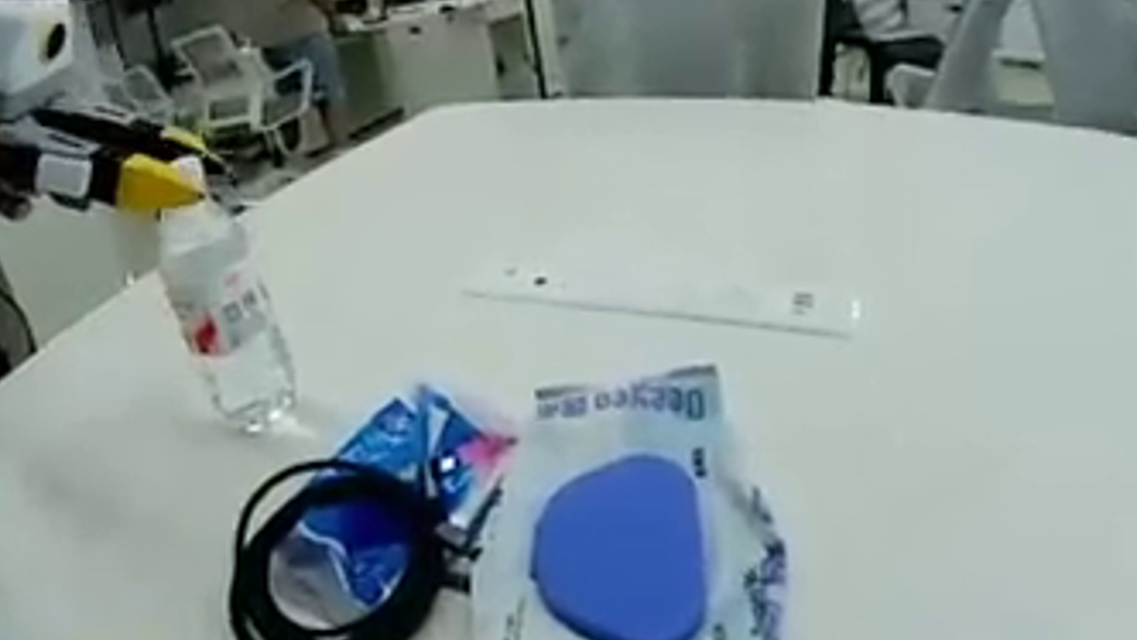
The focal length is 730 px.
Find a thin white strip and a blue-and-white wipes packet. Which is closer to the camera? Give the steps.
Thin white strip: at (662, 296), depth ≈ 54.6 cm
Blue-and-white wipes packet: at (628, 556), depth ≈ 32.5 cm
Compare the depths: 32.5 < 54.6
Answer: blue-and-white wipes packet
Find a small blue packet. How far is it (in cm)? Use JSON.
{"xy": [412, 443], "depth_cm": 41.6}
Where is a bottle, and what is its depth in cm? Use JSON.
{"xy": [231, 333], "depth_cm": 40.1}
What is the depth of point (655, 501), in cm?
35.1
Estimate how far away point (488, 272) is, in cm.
62.2
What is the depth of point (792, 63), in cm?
108.9
